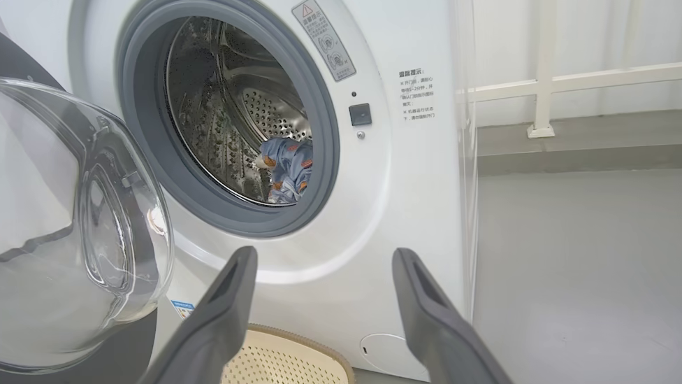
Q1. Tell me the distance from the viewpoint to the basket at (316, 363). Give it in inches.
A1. 20.2

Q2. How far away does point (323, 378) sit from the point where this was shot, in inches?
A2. 20.5

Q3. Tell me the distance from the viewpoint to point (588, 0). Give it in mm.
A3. 910

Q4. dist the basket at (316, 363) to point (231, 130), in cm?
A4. 49.8

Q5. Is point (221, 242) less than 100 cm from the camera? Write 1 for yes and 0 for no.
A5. 1

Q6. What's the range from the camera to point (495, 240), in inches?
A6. 33.4

